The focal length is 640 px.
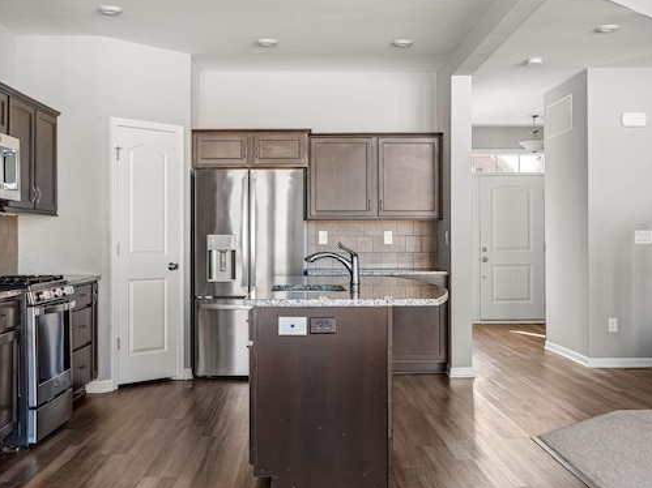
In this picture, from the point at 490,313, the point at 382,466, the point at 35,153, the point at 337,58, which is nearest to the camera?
the point at 382,466

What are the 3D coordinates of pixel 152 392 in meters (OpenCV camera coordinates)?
(-1.35, 1.16, 5.01)

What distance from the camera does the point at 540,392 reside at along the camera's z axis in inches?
194

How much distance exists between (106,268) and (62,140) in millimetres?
1072

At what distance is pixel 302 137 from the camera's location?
5.85m

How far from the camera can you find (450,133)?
18.7 ft

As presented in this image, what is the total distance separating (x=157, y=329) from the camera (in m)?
5.34

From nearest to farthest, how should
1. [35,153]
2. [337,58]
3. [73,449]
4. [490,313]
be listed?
[73,449] < [35,153] < [337,58] < [490,313]

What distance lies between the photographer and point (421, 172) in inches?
238

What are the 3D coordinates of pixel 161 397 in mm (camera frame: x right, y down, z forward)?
(-1238, 1155, 4835)

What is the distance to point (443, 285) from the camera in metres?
5.79

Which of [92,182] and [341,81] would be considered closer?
[92,182]

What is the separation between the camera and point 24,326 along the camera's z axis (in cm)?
361

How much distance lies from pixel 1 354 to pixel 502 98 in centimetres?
583

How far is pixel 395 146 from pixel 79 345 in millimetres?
3255

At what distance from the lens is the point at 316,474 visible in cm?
285

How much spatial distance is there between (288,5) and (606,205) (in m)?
3.42

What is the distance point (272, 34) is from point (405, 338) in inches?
111

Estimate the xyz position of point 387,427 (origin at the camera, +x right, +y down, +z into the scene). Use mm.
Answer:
(271, 811, 2844)

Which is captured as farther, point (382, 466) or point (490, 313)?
point (490, 313)

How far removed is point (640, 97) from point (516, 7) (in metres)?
2.67

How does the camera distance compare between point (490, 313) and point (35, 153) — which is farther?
point (490, 313)

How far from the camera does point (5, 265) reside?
15.9 ft
